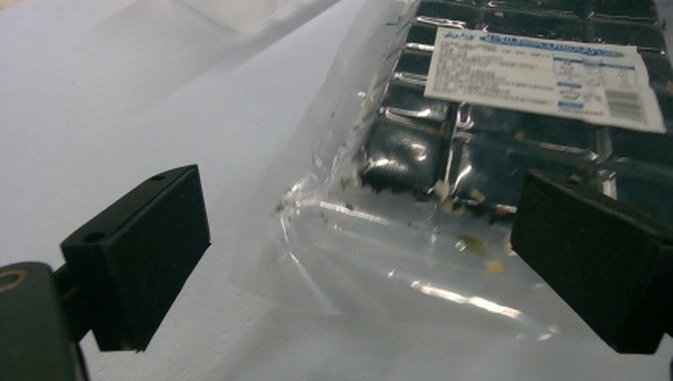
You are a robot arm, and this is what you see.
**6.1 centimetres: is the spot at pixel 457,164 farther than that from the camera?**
yes

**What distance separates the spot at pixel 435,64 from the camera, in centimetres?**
17.1 centimetres

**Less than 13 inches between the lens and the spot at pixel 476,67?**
yes

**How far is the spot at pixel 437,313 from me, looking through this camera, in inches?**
5.0 inches

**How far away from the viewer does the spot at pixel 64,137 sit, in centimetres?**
20.1 centimetres

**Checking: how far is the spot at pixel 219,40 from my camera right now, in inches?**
9.4 inches

